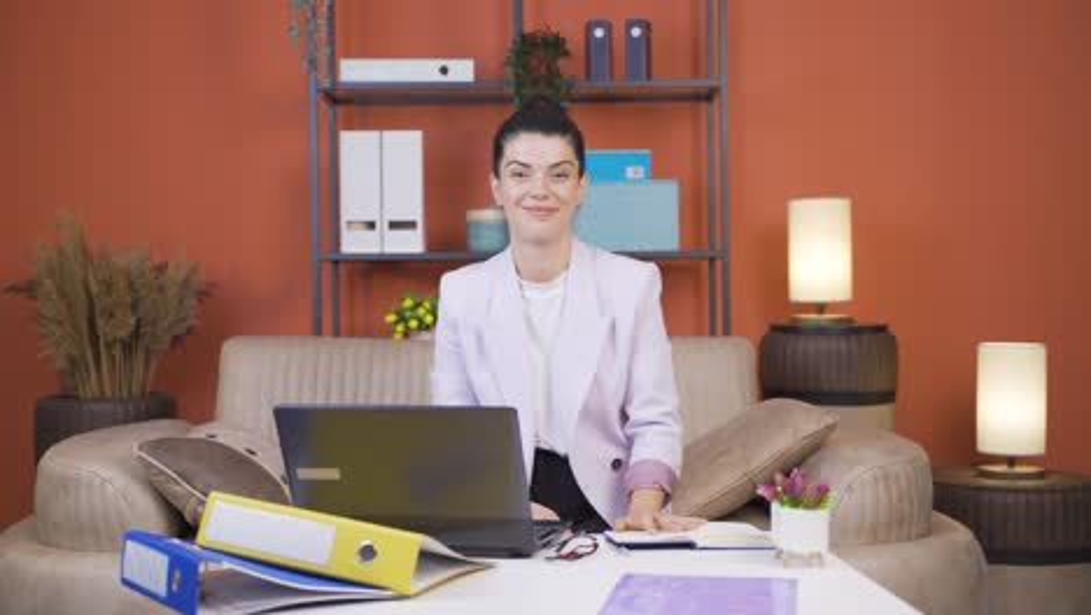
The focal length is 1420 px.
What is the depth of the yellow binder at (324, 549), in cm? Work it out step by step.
Edge pixels: (206, 499), (489, 566)
Actual span ≈ 30.1 cm
Apparent span = √((489 − 206)² + (566 − 499)²) = 291 px
Depth = focal length × actual span / apparent span = 1420 × 30.1 / 291 = 146.9 cm
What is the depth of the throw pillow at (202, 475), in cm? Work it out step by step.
Edge pixels: (149, 483), (284, 483)
Actual span ≈ 27.6 cm
Apparent span = 284 − 149 = 135 px
Depth = focal length × actual span / apparent span = 1420 × 27.6 / 135 = 290.3 cm
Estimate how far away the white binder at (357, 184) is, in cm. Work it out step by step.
Edge pixels: (360, 130), (359, 253)
Actual span ≈ 35.6 cm
Apparent span = √((360 − 359)² + (253 − 130)²) = 123 px
Depth = focal length × actual span / apparent span = 1420 × 35.6 / 123 = 411.0 cm
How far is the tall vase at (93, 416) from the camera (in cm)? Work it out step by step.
Edge pixels: (33, 444), (174, 398)
Actual span ≈ 39.6 cm
Apparent span = √((174 − 33)² + (444 − 398)²) = 148 px
Depth = focal length × actual span / apparent span = 1420 × 39.6 / 148 = 379.9 cm
